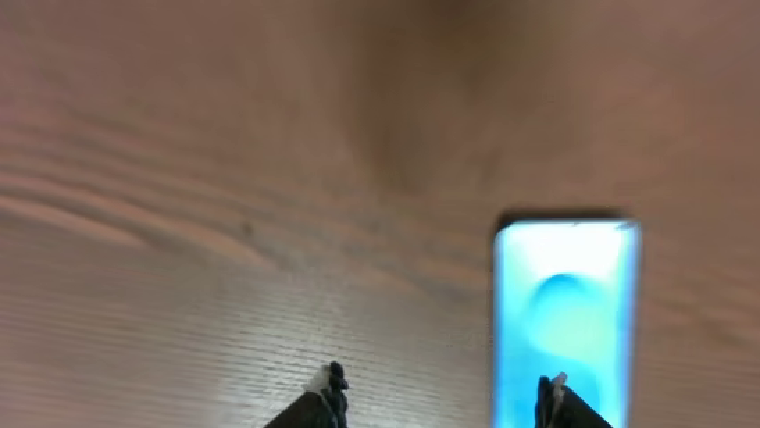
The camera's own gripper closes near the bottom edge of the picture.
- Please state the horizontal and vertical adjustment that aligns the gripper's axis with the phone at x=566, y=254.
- 6.5 centimetres to the right / 3.6 centimetres down
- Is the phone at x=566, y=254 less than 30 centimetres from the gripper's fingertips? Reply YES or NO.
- YES
